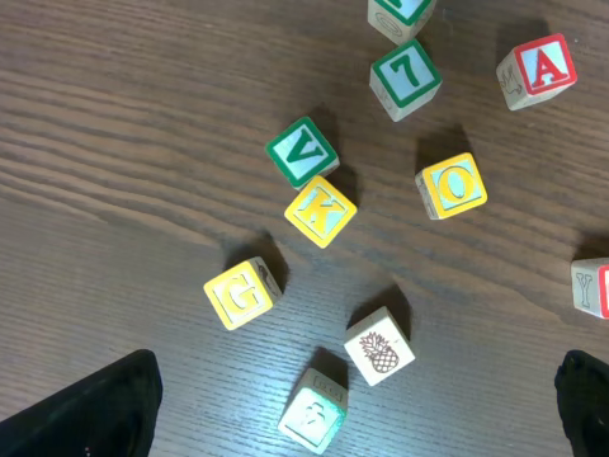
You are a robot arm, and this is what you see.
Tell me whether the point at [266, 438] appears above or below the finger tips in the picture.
below
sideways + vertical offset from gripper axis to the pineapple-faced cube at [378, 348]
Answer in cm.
1.4 centimeters right; 8.8 centimeters down
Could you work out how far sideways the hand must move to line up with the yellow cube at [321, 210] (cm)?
1.8 centimeters left
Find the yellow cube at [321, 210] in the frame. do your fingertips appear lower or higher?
lower
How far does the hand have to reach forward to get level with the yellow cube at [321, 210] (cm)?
13.8 centimeters
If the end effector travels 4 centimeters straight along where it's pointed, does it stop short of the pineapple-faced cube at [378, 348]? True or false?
true
